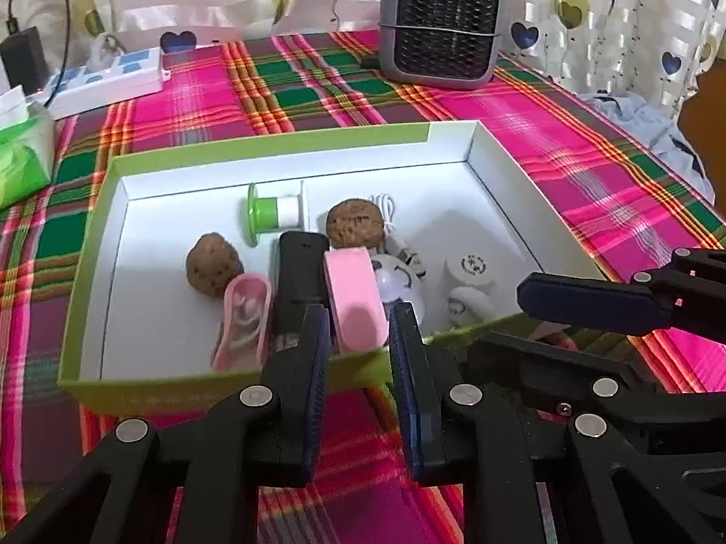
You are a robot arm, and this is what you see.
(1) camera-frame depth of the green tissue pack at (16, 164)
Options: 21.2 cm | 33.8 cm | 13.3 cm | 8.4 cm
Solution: 21.2 cm
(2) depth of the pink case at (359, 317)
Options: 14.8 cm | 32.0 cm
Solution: 14.8 cm
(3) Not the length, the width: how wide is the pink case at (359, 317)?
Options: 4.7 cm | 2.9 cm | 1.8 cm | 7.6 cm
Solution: 1.8 cm
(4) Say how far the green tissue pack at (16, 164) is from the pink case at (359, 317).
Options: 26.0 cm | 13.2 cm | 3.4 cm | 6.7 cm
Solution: 26.0 cm
